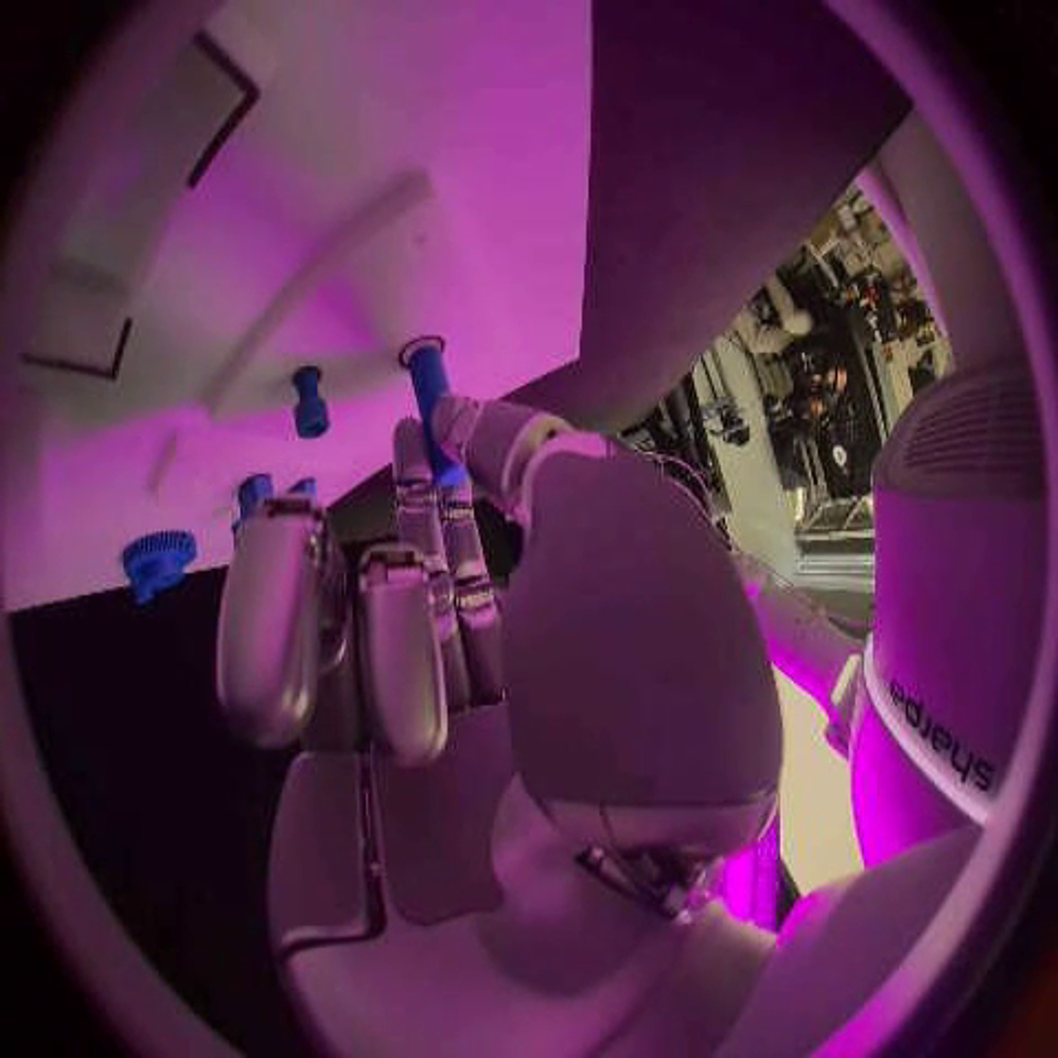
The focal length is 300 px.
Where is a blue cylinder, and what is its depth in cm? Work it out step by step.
Position in the image: (309, 413)
Endpoints: (307, 366), (312, 437)
Size in the image = √((312 - 307)² + (437 - 366)²) = 71 px
Real size ≈ 2.3 cm
Depth = focal length × real size / size in the image = 300 × 2.3 / 71 = 9.7 cm
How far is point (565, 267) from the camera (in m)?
0.12
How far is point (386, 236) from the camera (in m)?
0.07
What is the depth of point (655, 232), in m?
0.11
